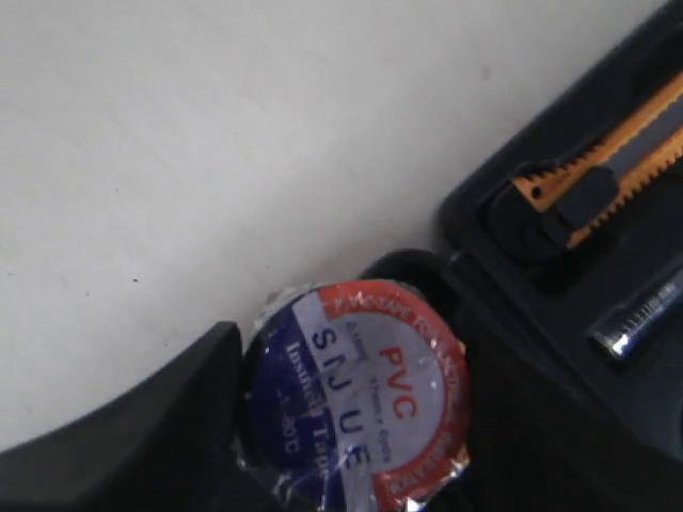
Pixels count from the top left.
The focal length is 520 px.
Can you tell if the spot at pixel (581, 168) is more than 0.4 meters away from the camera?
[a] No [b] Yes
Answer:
a
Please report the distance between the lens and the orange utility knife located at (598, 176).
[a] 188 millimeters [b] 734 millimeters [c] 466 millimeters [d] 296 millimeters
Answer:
a
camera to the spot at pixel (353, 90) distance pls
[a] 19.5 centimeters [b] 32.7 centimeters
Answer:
a
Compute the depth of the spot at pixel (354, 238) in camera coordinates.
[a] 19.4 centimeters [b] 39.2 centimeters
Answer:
a
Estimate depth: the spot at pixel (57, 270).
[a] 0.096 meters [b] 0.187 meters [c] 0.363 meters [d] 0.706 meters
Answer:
b
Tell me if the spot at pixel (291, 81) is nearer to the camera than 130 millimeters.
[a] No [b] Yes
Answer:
a
